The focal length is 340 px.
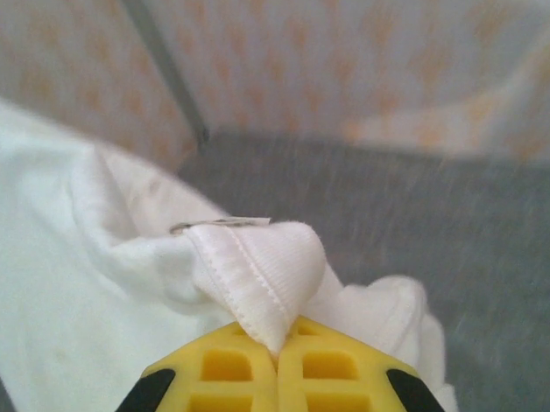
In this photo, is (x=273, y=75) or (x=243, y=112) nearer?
(x=273, y=75)

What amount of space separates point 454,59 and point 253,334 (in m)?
0.529

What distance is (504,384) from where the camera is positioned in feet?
1.098

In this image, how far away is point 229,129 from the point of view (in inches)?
32.76

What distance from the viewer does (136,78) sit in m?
0.752

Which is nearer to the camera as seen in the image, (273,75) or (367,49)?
(367,49)

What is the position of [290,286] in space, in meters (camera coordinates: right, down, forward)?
(0.003, 0.018, 0.078)

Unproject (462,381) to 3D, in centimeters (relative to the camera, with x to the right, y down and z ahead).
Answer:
(19.2, 18.0, 34.6)

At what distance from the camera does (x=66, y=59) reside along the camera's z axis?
24.98 inches

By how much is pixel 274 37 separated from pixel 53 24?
394mm

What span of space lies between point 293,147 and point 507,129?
0.370 m

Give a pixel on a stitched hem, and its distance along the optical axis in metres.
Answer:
(259, 268), 0.077 metres

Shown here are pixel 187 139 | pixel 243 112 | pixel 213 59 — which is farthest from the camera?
pixel 187 139

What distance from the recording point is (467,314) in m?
0.388

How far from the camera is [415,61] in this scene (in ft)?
1.646

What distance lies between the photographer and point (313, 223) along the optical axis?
0.550m

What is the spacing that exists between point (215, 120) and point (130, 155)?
0.224m

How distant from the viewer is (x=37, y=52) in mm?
596
